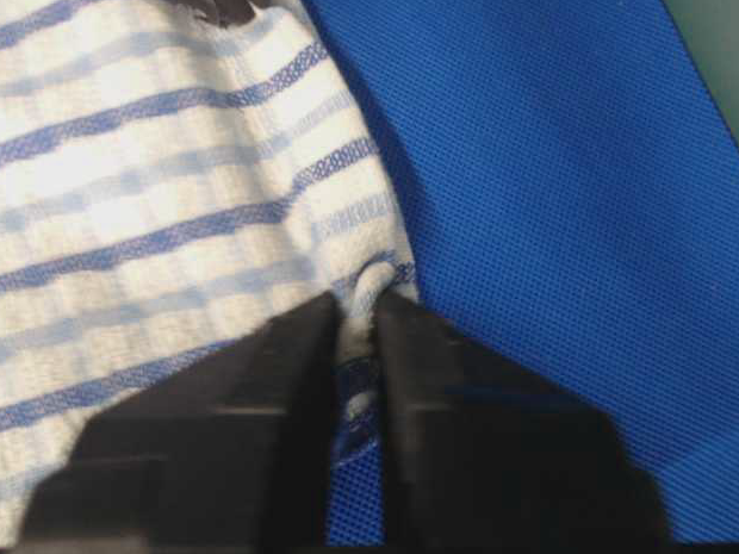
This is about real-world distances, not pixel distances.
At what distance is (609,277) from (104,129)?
11.5 centimetres

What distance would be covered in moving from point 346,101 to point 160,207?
4.7 centimetres

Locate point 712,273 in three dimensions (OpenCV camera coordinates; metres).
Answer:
(0.078, -0.001, 0.177)

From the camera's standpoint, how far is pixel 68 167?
0.167 m

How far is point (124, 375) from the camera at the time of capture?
0.526 ft

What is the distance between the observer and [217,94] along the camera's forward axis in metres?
0.173

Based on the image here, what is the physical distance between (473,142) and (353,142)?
27 mm

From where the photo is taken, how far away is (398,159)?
17.0 centimetres

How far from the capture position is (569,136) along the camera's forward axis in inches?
7.05

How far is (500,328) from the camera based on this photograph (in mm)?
169

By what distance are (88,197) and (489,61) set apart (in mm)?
95

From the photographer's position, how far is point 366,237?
0.166 m

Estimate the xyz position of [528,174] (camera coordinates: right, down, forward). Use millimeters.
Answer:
(36, -23, 174)

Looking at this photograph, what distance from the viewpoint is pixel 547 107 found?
180mm

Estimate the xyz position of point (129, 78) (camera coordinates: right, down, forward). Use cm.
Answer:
(-5.3, -4.4, 17.0)

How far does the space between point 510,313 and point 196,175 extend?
0.243 feet

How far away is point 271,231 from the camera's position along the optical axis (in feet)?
0.554

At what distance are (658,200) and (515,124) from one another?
1.48 inches
